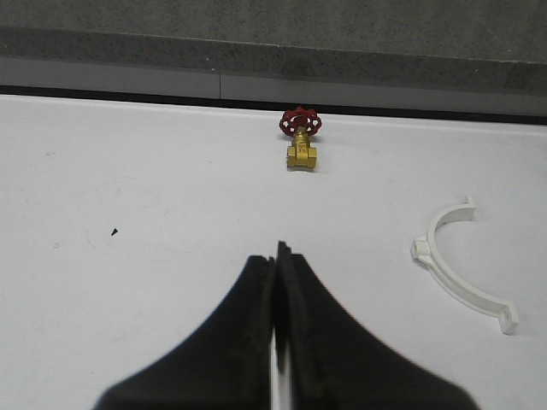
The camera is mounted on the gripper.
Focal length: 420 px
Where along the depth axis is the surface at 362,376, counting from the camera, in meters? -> It's about 0.064 meters away.
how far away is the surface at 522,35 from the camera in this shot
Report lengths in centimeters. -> It's roughly 57.8 centimeters from the lens.
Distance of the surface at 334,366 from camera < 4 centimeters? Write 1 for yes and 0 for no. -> 0
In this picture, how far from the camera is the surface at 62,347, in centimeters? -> Roughly 32.6 centimeters from the viewpoint.
